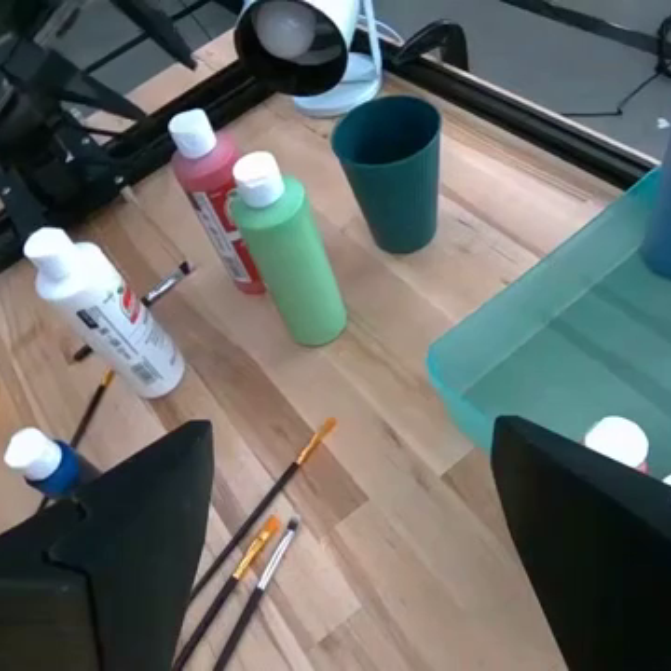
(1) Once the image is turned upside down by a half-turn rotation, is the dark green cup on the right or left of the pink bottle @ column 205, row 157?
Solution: left
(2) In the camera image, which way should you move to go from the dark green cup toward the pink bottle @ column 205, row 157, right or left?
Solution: left
